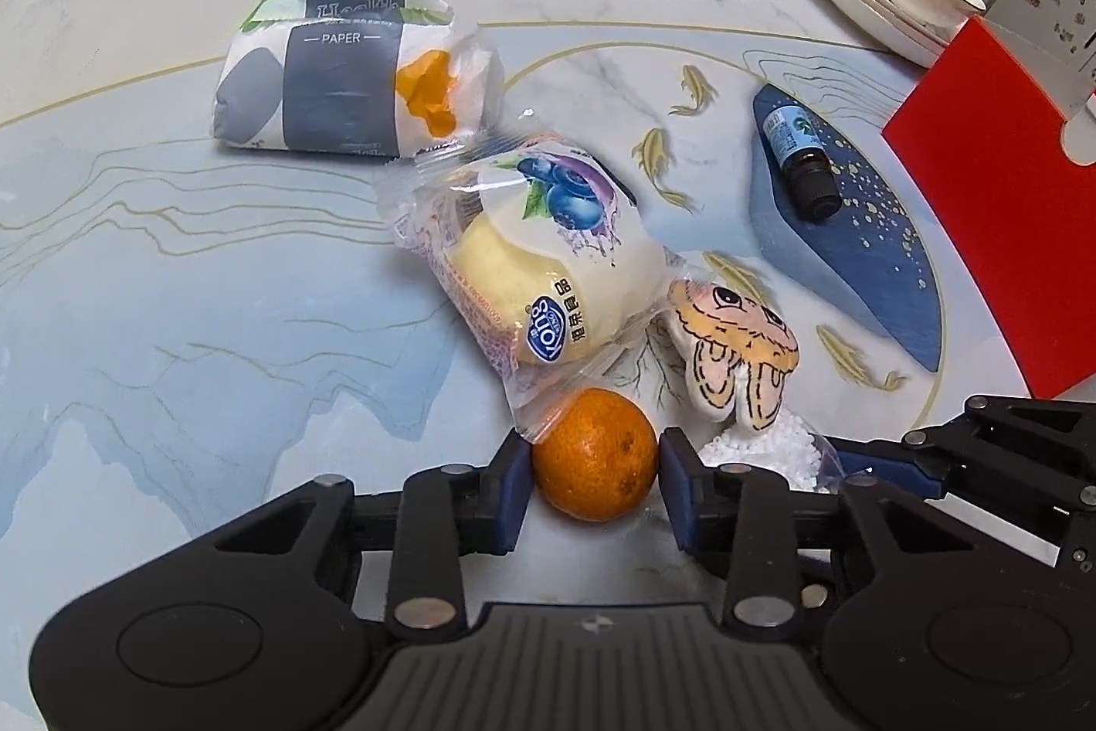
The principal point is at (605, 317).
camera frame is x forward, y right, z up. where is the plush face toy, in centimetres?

(17.4, 4.4, -1.6)

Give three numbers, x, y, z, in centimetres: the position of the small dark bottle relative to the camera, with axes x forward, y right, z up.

(25.9, 10.0, 6.8)

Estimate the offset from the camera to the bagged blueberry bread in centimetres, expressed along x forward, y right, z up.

(15.4, -1.4, 1.1)

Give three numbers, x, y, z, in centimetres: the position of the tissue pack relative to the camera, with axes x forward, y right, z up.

(18.4, -9.2, 7.9)

